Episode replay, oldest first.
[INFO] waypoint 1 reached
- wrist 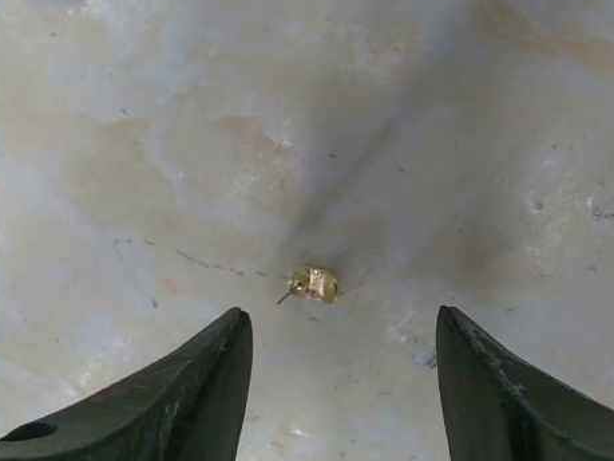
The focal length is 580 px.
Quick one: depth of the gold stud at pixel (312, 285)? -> 16.4 cm
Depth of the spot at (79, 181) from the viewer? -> 16.9 cm
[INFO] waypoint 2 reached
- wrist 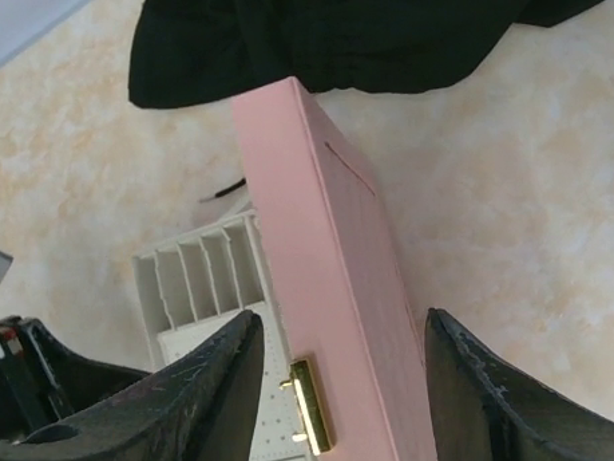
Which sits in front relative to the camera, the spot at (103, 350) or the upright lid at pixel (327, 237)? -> the upright lid at pixel (327, 237)
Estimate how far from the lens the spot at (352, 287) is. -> 19.0 cm
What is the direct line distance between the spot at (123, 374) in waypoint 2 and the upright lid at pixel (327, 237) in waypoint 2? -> 31.8 cm
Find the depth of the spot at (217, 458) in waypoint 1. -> 11.2 cm
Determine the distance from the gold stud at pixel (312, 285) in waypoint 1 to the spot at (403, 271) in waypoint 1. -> 2.6 cm
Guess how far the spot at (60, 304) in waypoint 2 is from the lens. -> 59.1 cm
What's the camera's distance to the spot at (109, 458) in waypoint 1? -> 6.4 cm
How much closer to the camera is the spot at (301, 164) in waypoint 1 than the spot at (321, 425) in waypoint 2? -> 3.2 cm
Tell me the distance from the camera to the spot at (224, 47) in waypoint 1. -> 14.8 cm
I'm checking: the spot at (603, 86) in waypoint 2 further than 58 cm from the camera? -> no
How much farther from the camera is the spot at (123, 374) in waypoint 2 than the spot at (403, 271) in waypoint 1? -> 29.6 cm
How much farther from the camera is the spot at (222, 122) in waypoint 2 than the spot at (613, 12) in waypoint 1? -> 38.6 cm
